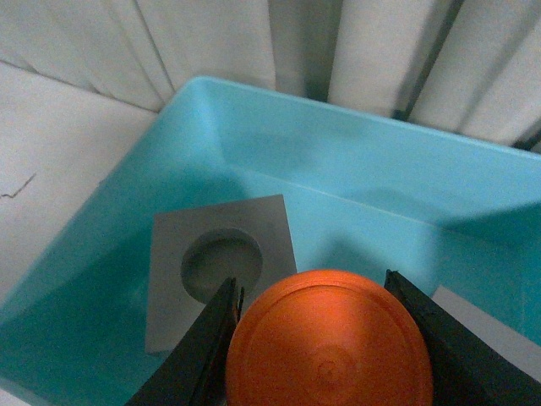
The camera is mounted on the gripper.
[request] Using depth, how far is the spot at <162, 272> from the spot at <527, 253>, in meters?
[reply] about 0.286 m
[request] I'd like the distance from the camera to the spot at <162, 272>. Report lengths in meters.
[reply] about 0.208 m
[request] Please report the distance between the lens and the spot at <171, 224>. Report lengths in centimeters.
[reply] about 22.7 cm
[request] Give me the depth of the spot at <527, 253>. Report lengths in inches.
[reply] about 10.8 in
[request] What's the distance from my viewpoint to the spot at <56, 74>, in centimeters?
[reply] about 43.7 cm
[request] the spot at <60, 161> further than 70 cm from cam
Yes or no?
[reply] no
